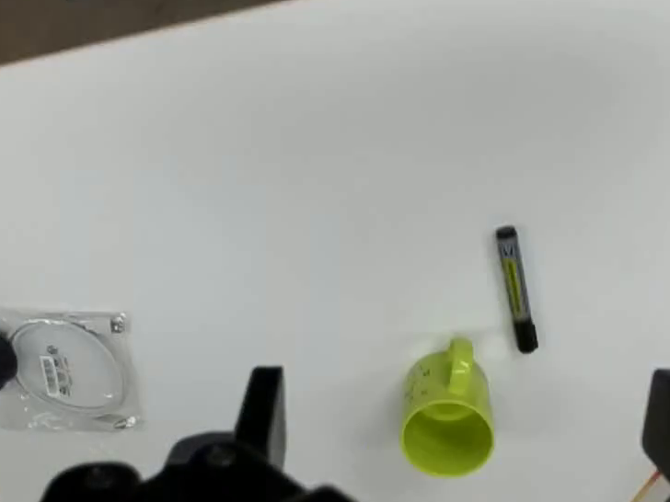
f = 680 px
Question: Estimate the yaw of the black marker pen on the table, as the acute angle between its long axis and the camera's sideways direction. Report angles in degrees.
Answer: 74

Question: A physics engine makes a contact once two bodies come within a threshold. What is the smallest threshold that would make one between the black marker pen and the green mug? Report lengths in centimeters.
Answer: 4.1

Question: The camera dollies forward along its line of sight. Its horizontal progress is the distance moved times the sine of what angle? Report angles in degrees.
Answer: 22

